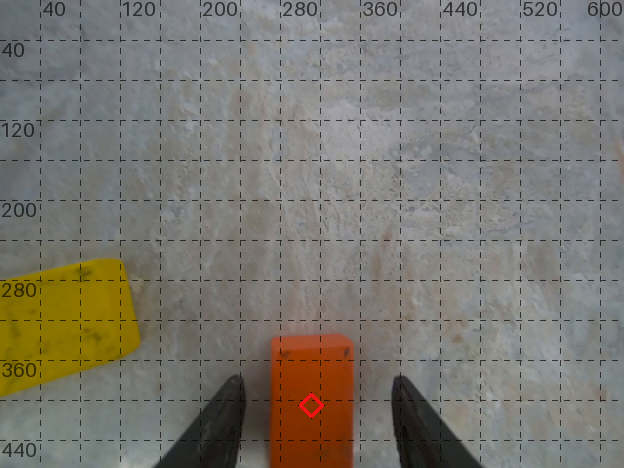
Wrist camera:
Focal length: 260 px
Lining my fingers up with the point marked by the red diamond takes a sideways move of 0.3 cm left.
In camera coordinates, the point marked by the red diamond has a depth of 9.0 cm.
